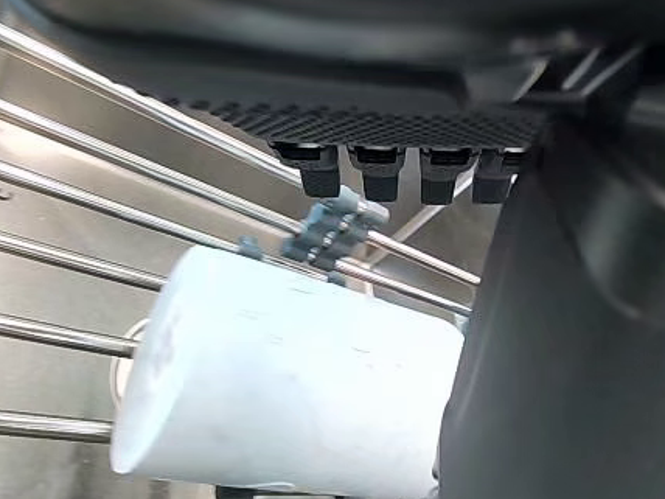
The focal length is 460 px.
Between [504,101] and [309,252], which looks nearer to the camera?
[504,101]

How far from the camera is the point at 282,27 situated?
48mm

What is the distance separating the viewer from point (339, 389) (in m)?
0.16

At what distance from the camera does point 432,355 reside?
0.19m

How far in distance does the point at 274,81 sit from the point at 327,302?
0.417 feet

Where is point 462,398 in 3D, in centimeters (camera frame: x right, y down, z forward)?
(1.9, 2.2, 6.6)

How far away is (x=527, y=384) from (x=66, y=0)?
6.4 cm

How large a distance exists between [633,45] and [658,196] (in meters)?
0.01

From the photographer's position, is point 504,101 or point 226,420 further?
point 226,420

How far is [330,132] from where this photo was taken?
3.44 inches

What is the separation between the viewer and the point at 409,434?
17.0 centimetres

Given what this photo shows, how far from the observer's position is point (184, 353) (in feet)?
0.49

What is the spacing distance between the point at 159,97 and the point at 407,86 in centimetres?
3.4

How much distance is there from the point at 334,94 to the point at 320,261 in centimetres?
23.3

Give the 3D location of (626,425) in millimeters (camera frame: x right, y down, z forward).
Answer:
(30, 18, 44)

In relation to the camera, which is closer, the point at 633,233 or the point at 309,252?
the point at 633,233

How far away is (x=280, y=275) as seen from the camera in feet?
0.59

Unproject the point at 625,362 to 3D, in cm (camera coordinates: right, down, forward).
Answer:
(2.9, 1.1, 4.3)

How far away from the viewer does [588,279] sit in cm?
4.4

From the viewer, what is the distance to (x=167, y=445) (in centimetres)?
14.8

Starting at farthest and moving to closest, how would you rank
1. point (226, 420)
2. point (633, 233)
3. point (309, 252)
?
1. point (309, 252)
2. point (226, 420)
3. point (633, 233)

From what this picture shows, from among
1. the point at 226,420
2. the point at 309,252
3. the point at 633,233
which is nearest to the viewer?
the point at 633,233

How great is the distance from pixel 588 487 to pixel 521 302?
0.84 inches
